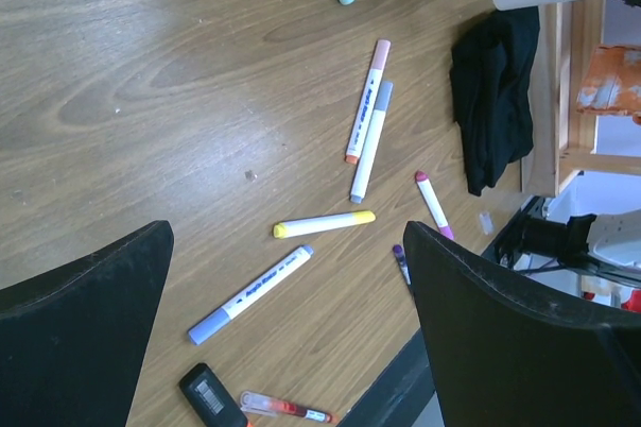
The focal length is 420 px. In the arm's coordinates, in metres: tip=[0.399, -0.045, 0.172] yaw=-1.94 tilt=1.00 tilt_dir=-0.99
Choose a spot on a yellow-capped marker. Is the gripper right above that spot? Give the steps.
Yellow-capped marker: pixel (286, 229)
Spot straight below the gripper: (131, 186)
Offset right in the picture ≈ 0.122 m
Offset up in the picture ≈ -0.048 m
Picture right, in the arm's axes = (cos(yaw), sin(yaw)) = (cos(-1.94), sin(-1.94)) = (-0.361, -0.933)
Picture up, in the arm's axes = (-sin(yaw), cos(yaw)) = (0.933, -0.361)
Move = offset right · picture right + offset up · picture up = 0.122 · (-0.361, -0.933) + (-0.048) · (0.933, -0.361) = (-0.089, -0.096) m
Target = tip + move = (0.399, -0.045) + (-0.089, -0.096) = (0.310, -0.141) m
Distance to move = √((-0.089)² + (-0.096)²) = 0.131 m
Lined up (within 0.02 m)? 0.131 ≥ 0.02, so no
